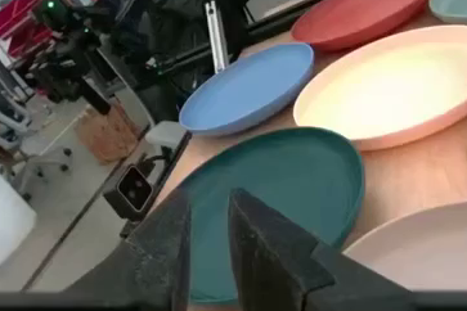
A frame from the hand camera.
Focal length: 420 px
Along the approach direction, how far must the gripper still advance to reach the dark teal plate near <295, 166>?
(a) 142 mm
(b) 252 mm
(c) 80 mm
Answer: b
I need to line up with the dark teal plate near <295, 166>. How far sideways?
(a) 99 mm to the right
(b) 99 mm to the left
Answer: a
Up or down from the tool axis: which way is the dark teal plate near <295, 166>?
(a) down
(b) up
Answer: a
